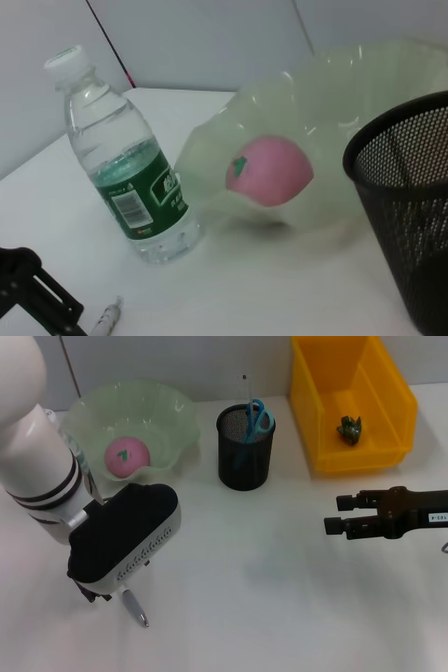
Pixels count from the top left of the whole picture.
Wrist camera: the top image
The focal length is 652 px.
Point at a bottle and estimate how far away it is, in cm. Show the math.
Location: (124, 171)
Edge pixels: (62, 53), (177, 256)
Apparent size = √((177 - 62)² + (256 - 53)²) = 233 px
Actual size ≈ 17.9 cm
Depth = focal length × actual size / apparent size = 652 × 17.9 / 233 = 50.1 cm
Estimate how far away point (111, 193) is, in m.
0.49
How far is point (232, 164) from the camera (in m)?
0.49
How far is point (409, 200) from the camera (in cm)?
28.4
